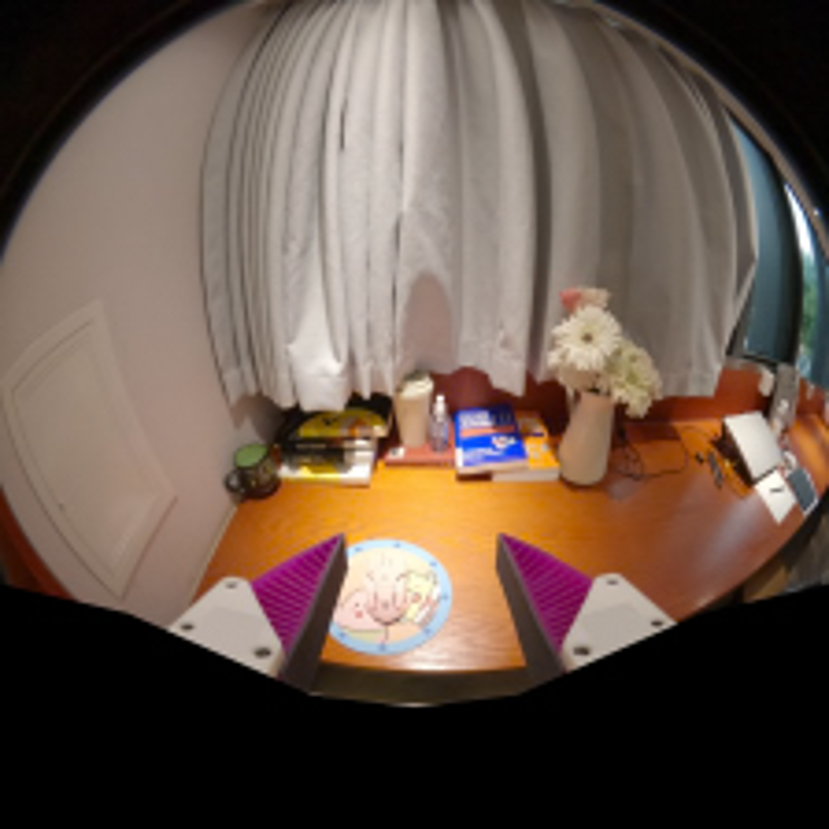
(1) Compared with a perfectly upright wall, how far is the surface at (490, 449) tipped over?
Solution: about 84°
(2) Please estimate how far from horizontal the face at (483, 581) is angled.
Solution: about 0°
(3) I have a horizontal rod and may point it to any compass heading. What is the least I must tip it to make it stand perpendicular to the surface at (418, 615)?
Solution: about 88°
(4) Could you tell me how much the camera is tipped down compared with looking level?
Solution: about 33°
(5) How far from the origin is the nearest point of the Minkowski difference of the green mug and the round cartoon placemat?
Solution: about 235 mm
